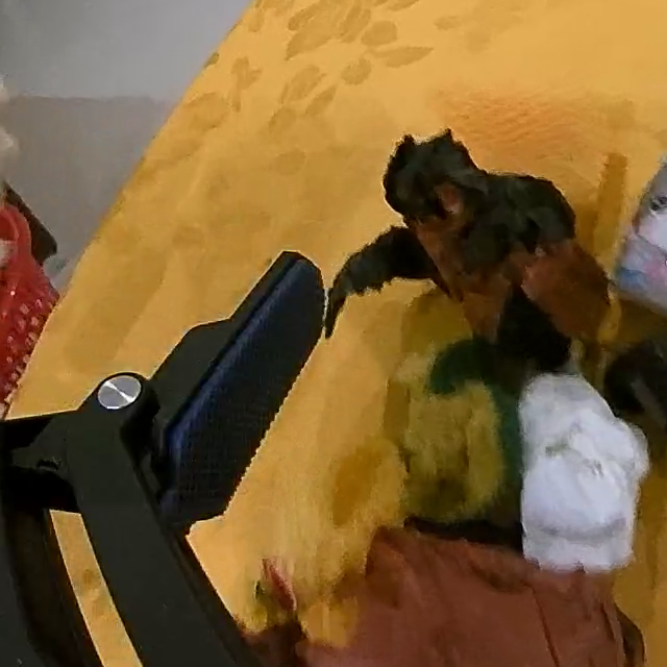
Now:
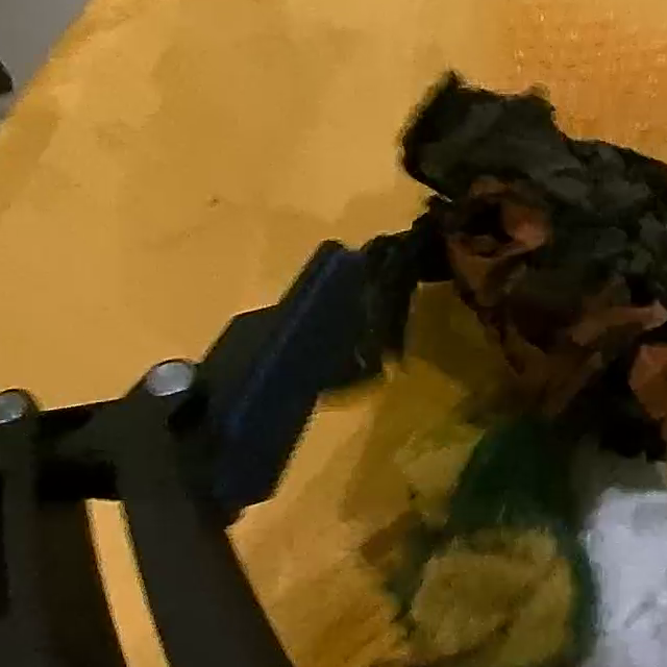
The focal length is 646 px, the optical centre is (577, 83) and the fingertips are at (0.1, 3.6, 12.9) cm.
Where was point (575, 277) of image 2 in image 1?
[489, 240]
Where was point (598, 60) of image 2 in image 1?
[522, 133]
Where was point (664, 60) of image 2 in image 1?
[570, 124]
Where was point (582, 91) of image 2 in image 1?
[507, 151]
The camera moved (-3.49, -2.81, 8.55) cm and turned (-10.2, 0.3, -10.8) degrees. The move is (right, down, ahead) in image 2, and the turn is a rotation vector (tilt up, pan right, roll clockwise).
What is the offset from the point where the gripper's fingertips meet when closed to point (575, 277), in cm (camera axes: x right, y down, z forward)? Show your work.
Match in image 1: (489, 240)
Lens distortion: small
With the camera's turn undone = (489, 240) rotated by (10.2, -0.3, 10.8) degrees = (471, 104)
Parallax in y = 104 - 277 = -173 px
Pixels from centre = 104 - 83 = 21 px
Depth = (focal length · move down - pixels from centre · move ahead) / parallax = (646 · (-2.81) - 21 · 8.55) / (-173) = (-1815.26 - 179.55) / (-173) = -1994.81 / (-173) = 11.5 cm
Right of the camera = (x - centre x) · depth / focal length = (575 - 577) · 11.5 / 646 = 0.0 cm
Down from the camera = (y - centre y) · depth / focal length = (277 - 83) · 11.5 / 646 = 3.5 cm
From the fingertips = (right, down, depth) - fingertips = (0.0, 3.5, 11.5) - (0.1, 3.6, 12.9) = (-0.1, -0.1, -1.4) cm
Between the fingers? yes
